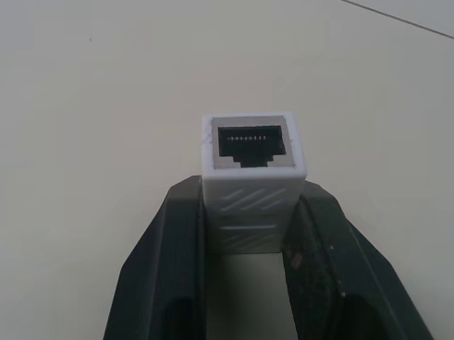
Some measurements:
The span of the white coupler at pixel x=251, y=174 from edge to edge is 0.020 m.
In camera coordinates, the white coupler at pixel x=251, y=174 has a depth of 0.072 m.
